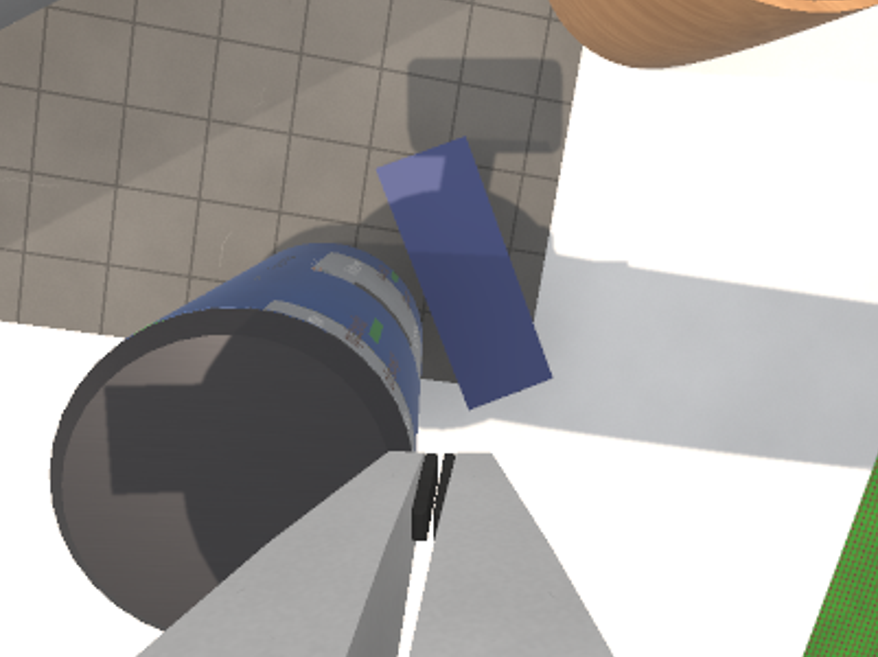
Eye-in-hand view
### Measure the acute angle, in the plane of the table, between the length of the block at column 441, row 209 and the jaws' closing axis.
70°.

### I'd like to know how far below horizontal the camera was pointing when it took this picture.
77°.

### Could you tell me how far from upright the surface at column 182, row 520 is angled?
90°.

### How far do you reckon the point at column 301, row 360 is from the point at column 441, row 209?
0.108m.

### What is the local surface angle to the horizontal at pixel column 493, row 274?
0°.

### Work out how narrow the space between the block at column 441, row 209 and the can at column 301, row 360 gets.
0.005m.

